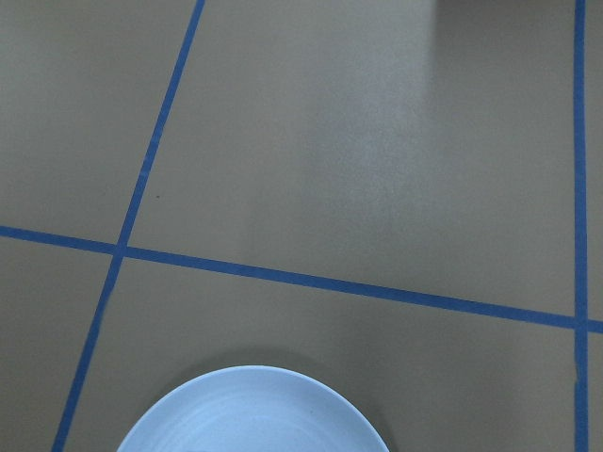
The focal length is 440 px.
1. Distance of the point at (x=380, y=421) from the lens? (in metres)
Its depth is about 0.344 metres.
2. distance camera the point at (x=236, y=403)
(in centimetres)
Close to 34.5 centimetres.
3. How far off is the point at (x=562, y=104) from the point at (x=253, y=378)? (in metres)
approx 0.377 metres
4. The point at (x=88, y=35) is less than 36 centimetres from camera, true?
no
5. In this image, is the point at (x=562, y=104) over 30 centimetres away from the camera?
yes
